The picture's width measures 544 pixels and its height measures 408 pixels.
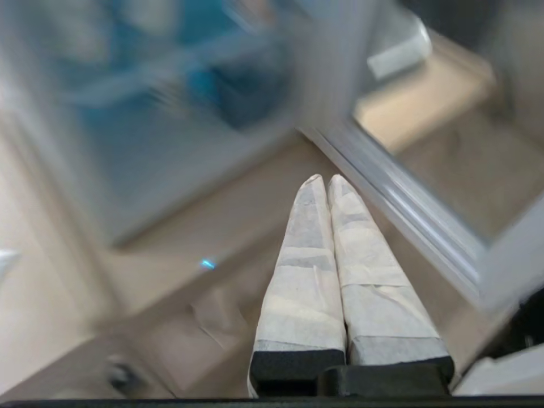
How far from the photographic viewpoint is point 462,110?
0.748 meters

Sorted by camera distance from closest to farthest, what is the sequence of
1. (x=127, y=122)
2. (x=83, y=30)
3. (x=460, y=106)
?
(x=83, y=30)
(x=127, y=122)
(x=460, y=106)

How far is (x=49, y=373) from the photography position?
1.402 feet

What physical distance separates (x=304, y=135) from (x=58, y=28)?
376 mm

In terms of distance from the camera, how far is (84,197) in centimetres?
40.9

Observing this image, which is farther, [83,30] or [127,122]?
[127,122]

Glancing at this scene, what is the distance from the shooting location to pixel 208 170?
1.744ft

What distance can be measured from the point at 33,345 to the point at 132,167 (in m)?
0.244

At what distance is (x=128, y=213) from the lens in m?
0.476

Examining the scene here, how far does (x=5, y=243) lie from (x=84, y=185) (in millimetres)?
200

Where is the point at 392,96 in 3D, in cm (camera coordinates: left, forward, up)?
(-25.0, 75.3, 22.3)

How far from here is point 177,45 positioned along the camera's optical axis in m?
0.465

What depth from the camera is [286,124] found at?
600mm

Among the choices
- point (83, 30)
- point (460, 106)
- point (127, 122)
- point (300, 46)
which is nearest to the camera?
point (83, 30)

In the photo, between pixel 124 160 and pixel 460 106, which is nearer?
pixel 124 160

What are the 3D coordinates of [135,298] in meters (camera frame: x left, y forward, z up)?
(0.169, 0.466, -0.117)

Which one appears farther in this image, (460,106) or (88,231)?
(460,106)

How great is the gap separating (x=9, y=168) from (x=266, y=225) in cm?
40.3

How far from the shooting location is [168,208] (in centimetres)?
51.3

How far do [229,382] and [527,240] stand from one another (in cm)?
93.8

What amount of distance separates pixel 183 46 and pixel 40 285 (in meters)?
0.346

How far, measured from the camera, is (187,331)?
93.4 cm

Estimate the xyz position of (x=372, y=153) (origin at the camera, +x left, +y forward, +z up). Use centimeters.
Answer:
(-14.8, 53.8, 7.4)
